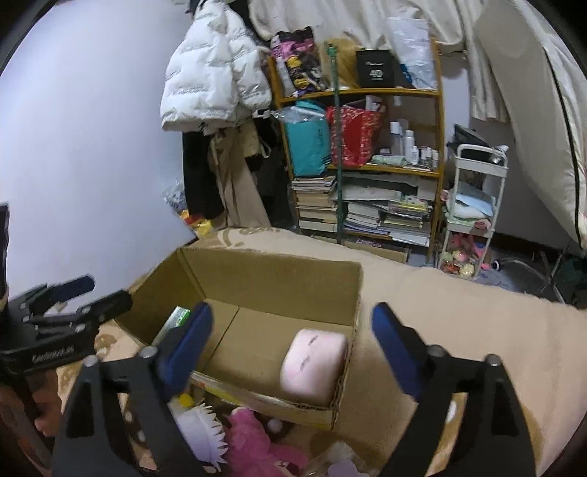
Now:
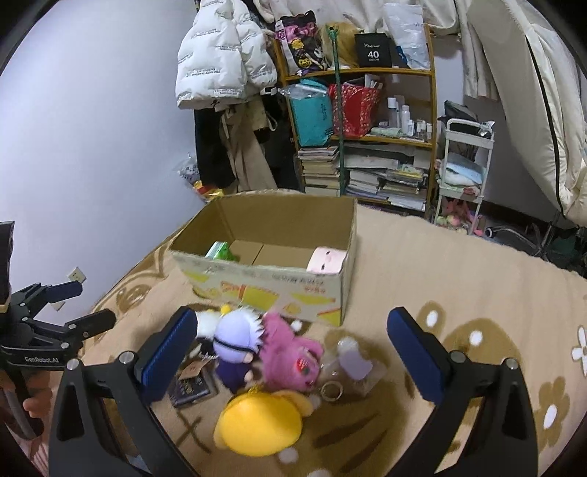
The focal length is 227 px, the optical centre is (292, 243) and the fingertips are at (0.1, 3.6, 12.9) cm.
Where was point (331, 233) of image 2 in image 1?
[324, 304]
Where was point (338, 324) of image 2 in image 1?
[329, 429]
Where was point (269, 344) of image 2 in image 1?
[236, 457]
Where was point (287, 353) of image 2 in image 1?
[260, 470]
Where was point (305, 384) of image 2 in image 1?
out of view
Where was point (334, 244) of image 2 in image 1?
[329, 316]
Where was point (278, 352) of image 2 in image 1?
[248, 468]
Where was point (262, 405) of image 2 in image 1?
out of view
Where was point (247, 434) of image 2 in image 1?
out of view
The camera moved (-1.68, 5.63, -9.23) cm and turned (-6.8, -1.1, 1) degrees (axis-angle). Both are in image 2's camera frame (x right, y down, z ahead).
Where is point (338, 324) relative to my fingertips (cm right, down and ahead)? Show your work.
Same point in image 1: (329, 429)
Lens distortion: too large to triangulate
Depth by eye ≈ 28.0 cm
Right of the camera ≈ 6.1 cm
Down from the camera ≈ 10.6 cm
Offset = (right, down, depth) - fingertips = (6.1, 10.6, 28.0) - (0.1, 3.6, 12.9) = (6.0, 7.0, 15.1) cm
Would the fingertips close on that exact spot? no
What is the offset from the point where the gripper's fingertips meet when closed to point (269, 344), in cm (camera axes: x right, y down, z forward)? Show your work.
Same point in image 1: (236, 457)
Lens distortion: too large to triangulate
Depth by eye ≈ 24.4 cm
Right of the camera ≈ -2.7 cm
Down from the camera ≈ 11.7 cm
Offset = (right, down, depth) - fingertips = (-2.7, 11.7, 24.4) - (0.1, 3.6, 12.9) = (-2.8, 8.1, 11.5) cm
Would the fingertips close on that exact spot? no
